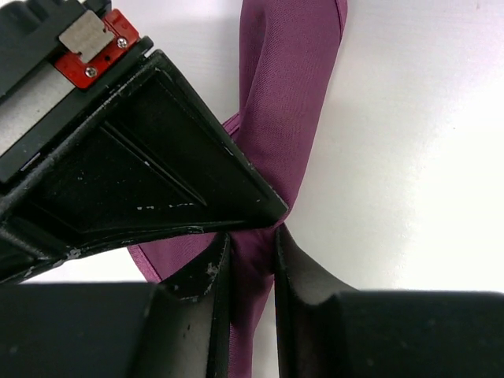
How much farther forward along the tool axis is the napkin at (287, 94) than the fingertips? 0.034 m
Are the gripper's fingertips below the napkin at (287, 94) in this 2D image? yes
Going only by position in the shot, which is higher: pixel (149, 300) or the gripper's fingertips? the gripper's fingertips
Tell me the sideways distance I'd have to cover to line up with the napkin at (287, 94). 0.015 m right
